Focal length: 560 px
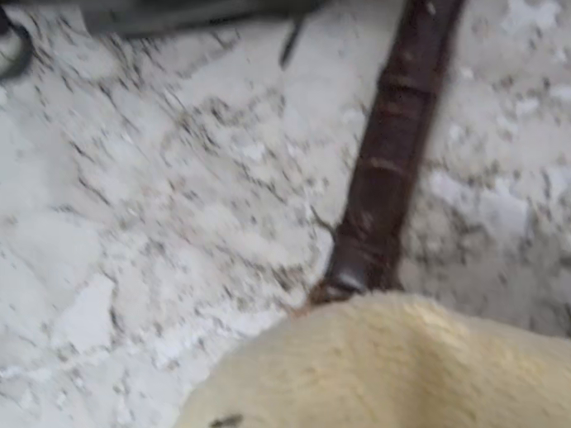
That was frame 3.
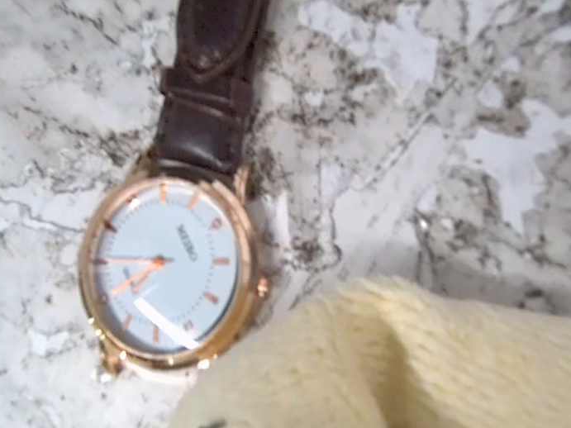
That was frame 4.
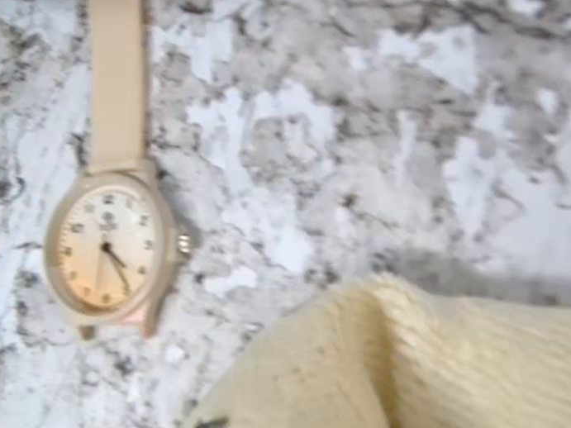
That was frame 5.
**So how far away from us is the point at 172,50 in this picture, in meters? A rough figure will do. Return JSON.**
{"answer_m": 0.14}

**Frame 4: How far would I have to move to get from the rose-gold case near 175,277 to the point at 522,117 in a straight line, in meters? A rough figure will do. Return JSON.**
{"answer_m": 0.08}

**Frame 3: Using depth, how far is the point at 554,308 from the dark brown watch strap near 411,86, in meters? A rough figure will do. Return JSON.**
{"answer_m": 0.07}

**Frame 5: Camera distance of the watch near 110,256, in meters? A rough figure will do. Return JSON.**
{"answer_m": 0.13}

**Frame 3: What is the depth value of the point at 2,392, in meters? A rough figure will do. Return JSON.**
{"answer_m": 0.19}

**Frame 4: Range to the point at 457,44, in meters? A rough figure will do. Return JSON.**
{"answer_m": 0.11}

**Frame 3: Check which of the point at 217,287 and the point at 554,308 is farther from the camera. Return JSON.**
{"answer": "point at 217,287"}

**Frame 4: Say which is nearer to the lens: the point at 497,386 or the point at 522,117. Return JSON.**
{"answer": "point at 497,386"}

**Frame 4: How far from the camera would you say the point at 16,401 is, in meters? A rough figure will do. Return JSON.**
{"answer_m": 0.12}

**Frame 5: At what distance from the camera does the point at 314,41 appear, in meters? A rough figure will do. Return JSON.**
{"answer_m": 0.12}

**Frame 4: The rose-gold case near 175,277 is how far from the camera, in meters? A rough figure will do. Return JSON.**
{"answer_m": 0.12}

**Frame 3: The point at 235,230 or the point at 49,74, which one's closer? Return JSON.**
{"answer": "point at 235,230"}

